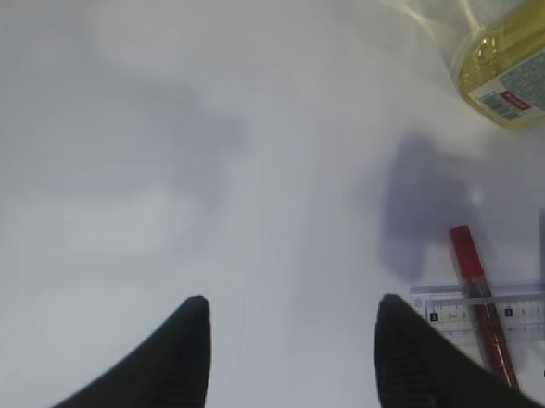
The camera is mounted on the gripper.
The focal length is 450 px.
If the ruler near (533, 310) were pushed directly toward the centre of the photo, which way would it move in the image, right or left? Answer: Left
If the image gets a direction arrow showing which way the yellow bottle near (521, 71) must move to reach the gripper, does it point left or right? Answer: Left
